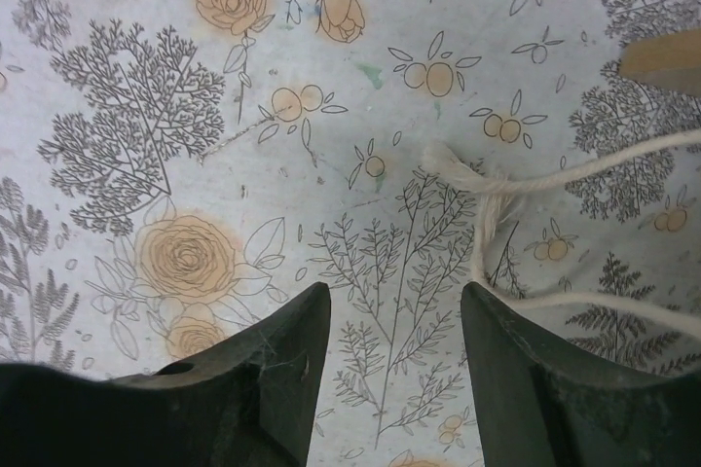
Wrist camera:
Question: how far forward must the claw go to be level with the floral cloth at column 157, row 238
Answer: 2.9 cm.

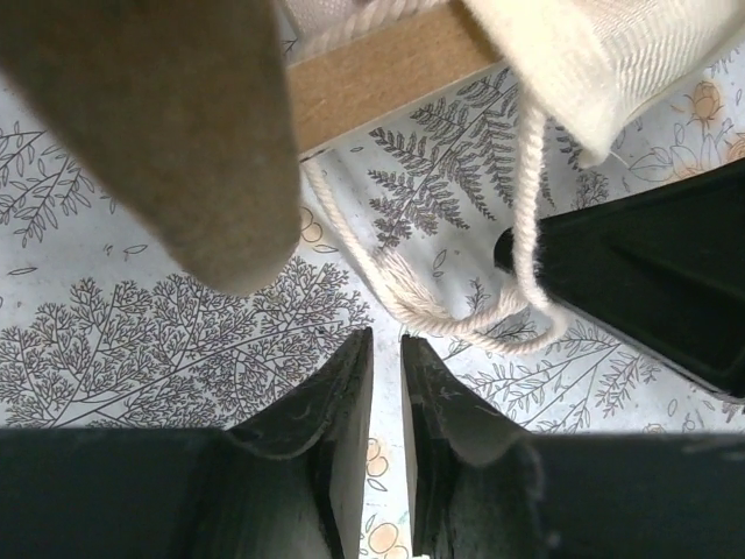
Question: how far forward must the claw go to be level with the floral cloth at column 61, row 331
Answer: 1.8 cm.

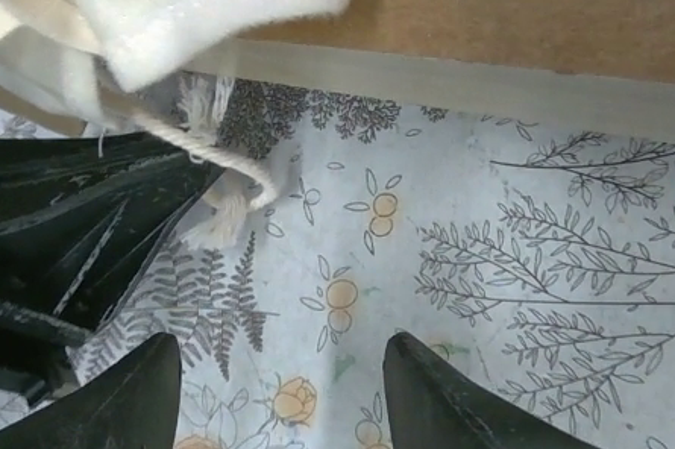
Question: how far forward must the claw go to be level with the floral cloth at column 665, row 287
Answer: 3.6 cm.

